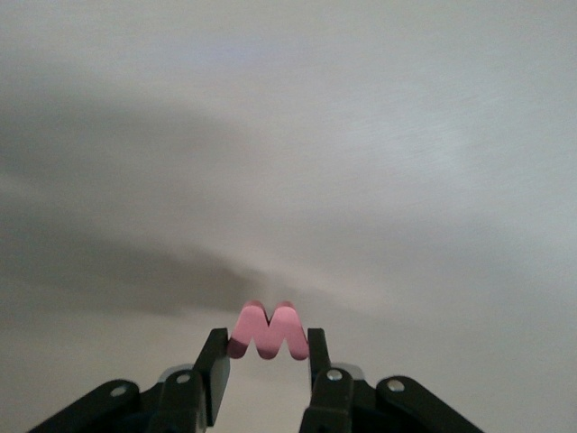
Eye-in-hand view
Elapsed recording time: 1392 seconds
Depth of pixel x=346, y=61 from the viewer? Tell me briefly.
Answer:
The camera's distance to pixel x=346, y=61 comes out to 0.176 metres.
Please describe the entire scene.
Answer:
A black two-fingered gripper enters from the bottom of the picture and holds a pink object shaped like the letter M between its fingertips. The background is a plain, pale grey surface with soft, darker shadows, most noticeable on the left.
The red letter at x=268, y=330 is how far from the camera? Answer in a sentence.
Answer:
The z-distance from the camera to the red letter at x=268, y=330 is 0.148 metres.
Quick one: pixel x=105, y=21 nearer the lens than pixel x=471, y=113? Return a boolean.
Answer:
True
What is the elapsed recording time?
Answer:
The elapsed recording time is 1392 seconds.
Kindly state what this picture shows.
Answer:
The picture shows a black gripper holding a pink, M-shaped object in front of a plain grey background.
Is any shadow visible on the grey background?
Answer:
Yes, a soft shadow is visible on the background.
